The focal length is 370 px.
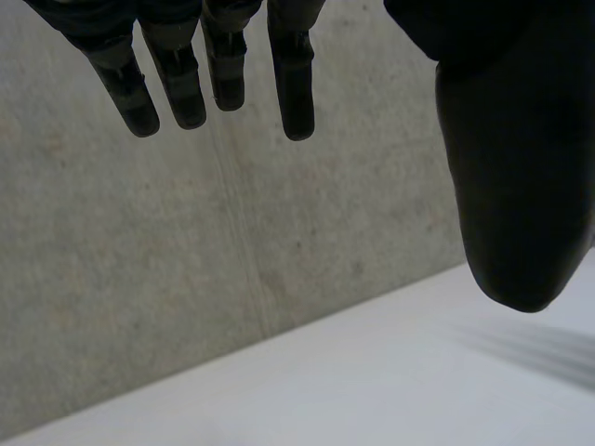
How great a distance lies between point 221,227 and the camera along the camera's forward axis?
0.65 m

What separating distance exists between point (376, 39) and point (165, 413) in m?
0.78

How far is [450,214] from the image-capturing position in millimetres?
837

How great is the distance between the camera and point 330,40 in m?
0.72

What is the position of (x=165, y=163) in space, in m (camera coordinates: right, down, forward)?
(-0.223, -0.106, 0.610)

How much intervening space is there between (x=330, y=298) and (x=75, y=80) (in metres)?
0.57

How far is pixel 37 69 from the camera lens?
541 mm

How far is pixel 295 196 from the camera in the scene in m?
0.70

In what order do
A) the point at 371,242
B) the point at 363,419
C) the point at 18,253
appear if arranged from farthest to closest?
1. the point at 371,242
2. the point at 18,253
3. the point at 363,419

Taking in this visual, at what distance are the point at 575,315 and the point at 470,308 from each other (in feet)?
0.47

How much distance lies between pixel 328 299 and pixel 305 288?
0.183ft

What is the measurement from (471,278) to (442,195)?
0.645 feet

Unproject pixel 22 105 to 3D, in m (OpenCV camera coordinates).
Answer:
(-0.407, -0.179, 0.535)

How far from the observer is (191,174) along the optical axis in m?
0.63

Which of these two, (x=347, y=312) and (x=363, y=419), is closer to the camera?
(x=363, y=419)

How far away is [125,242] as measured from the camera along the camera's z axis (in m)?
0.59

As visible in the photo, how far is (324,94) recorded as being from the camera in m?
0.72

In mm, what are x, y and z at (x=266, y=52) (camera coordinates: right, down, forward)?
(-59, -322, 673)

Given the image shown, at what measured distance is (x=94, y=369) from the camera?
22.39 inches

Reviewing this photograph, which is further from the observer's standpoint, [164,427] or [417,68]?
[417,68]

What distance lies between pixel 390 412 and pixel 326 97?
1.853 ft

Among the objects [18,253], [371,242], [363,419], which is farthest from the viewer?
[371,242]

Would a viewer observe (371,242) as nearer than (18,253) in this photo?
No
